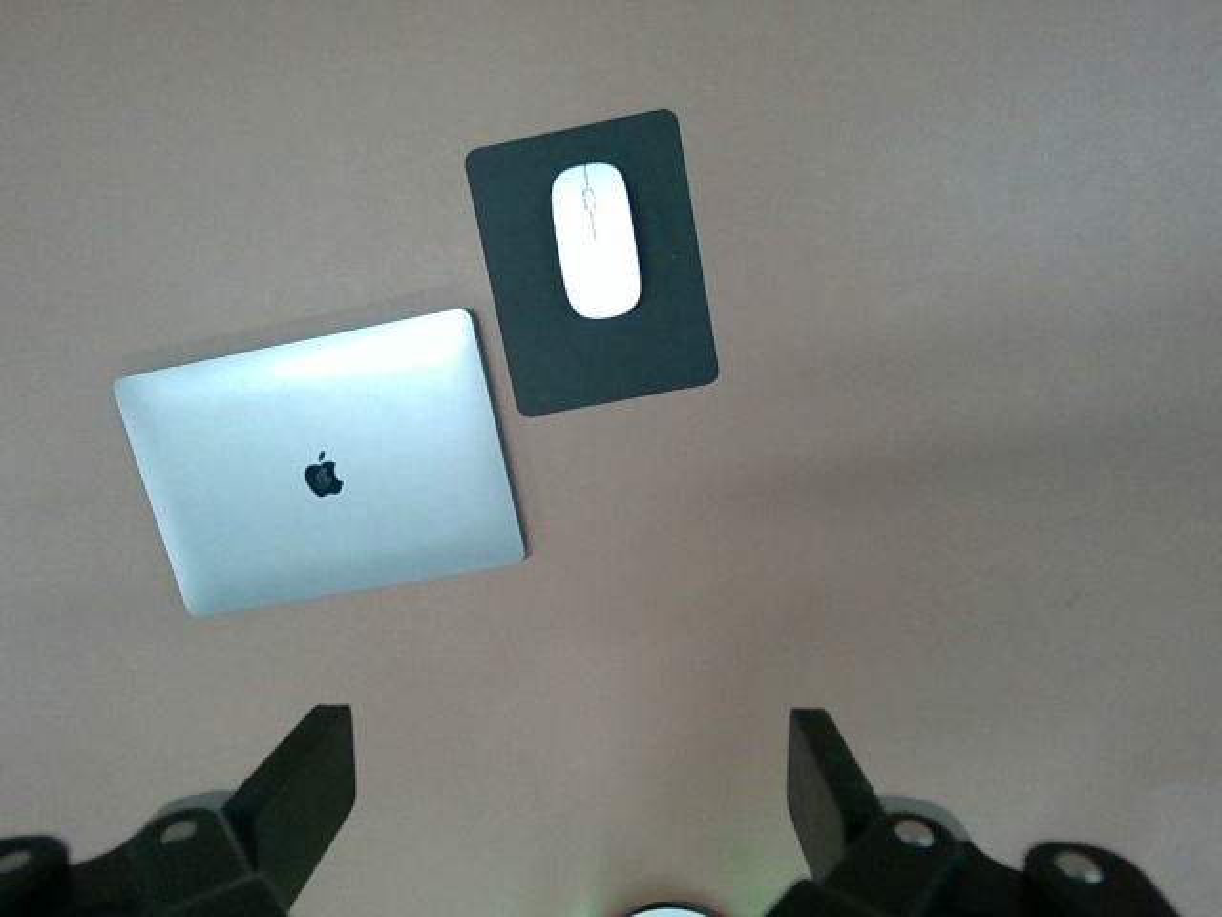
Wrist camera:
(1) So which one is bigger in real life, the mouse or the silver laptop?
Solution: The silver laptop.
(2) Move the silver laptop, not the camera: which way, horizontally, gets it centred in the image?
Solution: Right.
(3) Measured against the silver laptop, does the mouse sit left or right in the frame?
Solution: Right.
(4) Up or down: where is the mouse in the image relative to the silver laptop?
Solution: Up.
